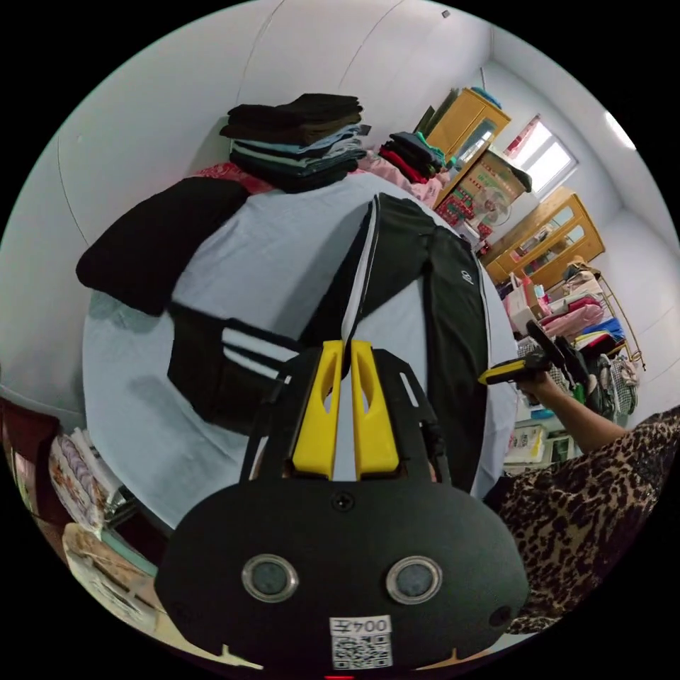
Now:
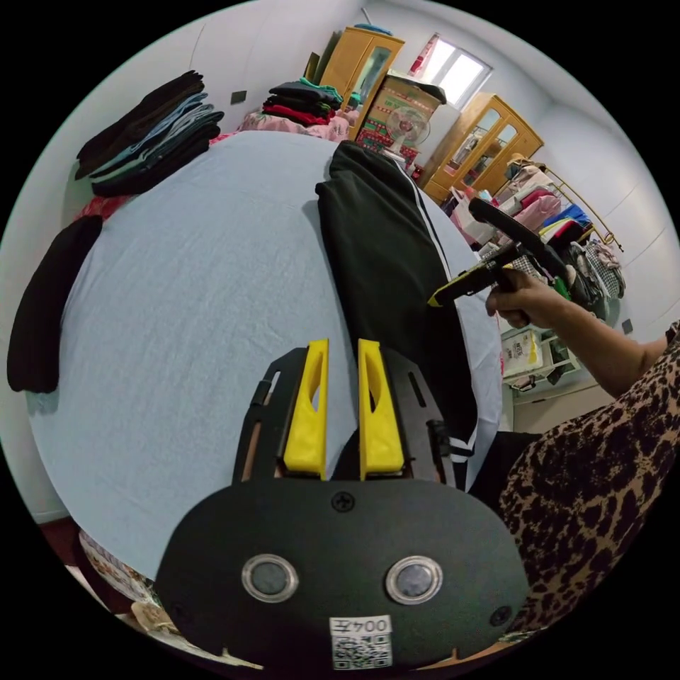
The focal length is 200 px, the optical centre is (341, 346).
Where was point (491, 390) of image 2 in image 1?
[496, 454]
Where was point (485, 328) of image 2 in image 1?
[506, 408]
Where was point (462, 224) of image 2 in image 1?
[511, 311]
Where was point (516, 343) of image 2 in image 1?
[524, 435]
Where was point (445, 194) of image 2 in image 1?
[504, 277]
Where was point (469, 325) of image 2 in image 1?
[496, 402]
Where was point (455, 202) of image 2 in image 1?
[510, 288]
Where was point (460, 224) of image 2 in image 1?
[509, 310]
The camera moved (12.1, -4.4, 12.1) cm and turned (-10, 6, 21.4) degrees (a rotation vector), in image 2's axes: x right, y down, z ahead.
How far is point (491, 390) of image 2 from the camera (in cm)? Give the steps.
In image 1: (496, 454)
Lens distortion: too large to triangulate
Depth ≈ 36.3 cm
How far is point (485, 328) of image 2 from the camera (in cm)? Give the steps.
In image 1: (506, 408)
Lens distortion: too large to triangulate
Depth ≈ 42.7 cm
